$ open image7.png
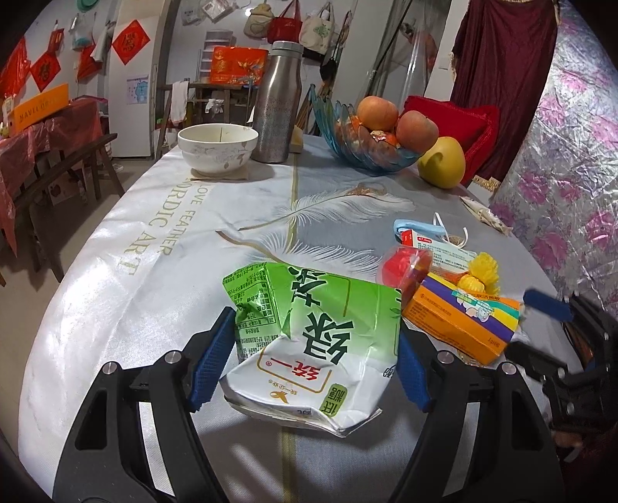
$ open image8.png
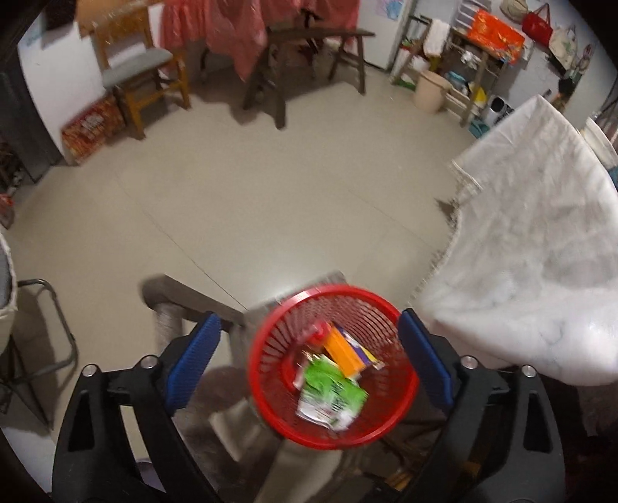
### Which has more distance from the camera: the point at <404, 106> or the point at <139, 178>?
The point at <404, 106>.

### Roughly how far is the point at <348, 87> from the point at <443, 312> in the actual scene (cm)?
171.6 centimetres.

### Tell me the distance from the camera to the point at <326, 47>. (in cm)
147.1 centimetres.

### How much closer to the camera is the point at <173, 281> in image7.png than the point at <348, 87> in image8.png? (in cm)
127.4 centimetres.

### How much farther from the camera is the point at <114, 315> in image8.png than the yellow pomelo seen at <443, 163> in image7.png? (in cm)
14.3 centimetres.

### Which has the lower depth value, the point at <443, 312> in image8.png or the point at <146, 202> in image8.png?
The point at <443, 312> in image8.png.

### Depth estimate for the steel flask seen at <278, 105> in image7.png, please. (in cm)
32.7 centimetres.

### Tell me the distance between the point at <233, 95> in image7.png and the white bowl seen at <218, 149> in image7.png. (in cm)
172.9 centimetres.

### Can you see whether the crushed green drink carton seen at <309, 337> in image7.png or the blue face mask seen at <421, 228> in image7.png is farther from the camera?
The blue face mask.

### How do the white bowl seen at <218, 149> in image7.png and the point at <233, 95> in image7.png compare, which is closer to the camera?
The white bowl seen at <218, 149> in image7.png.

